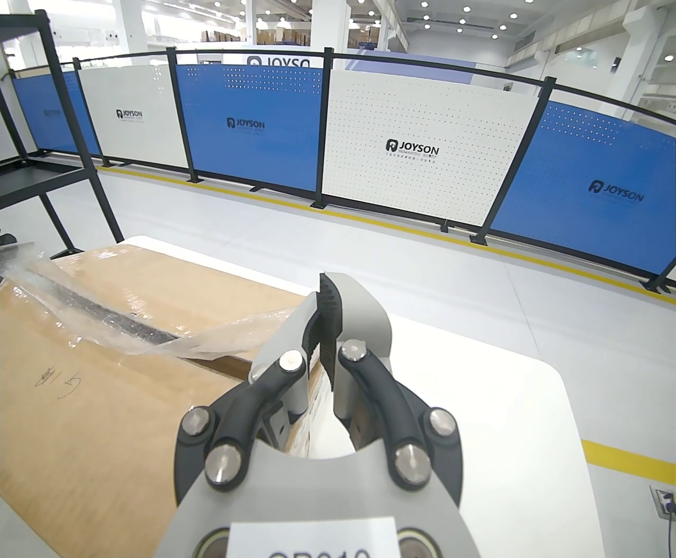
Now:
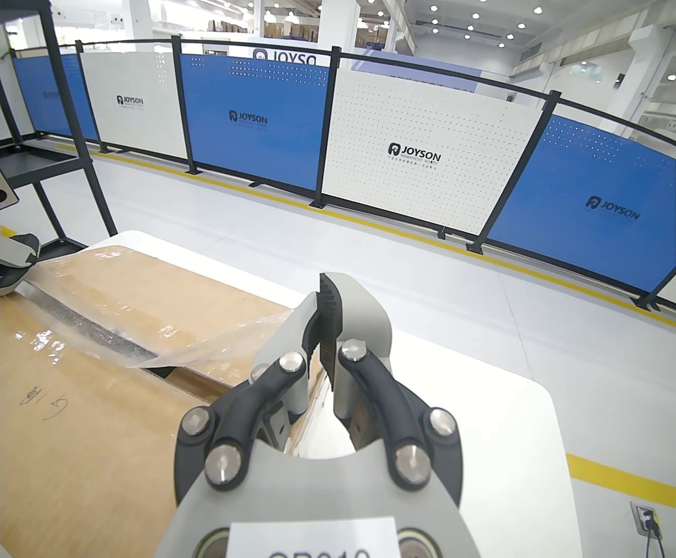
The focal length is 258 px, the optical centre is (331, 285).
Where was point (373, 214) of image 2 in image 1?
[373, 211]
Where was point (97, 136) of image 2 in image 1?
[99, 151]
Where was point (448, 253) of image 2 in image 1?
[451, 246]
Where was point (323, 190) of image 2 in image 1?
[323, 190]
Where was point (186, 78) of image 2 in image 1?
[183, 88]
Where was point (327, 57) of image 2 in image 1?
[320, 58]
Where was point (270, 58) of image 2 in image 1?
[264, 64]
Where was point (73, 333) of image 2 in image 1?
[85, 319]
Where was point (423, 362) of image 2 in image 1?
[429, 346]
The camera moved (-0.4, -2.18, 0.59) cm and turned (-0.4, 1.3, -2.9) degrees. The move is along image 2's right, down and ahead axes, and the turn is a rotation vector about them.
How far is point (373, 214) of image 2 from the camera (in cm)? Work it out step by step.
In image 1: (373, 211)
Lens distortion: small
With the camera's turn undone = (373, 211) rotated by (0.4, -1.3, 2.9) degrees = (371, 211)
Disparity in y = 211 - 214 = -3 px, too small to triangulate
Depth by eye ≈ 238.8 cm
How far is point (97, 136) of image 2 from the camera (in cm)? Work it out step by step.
In image 1: (99, 151)
Lens distortion: too large to triangulate
Depth by eye ≈ 274.9 cm
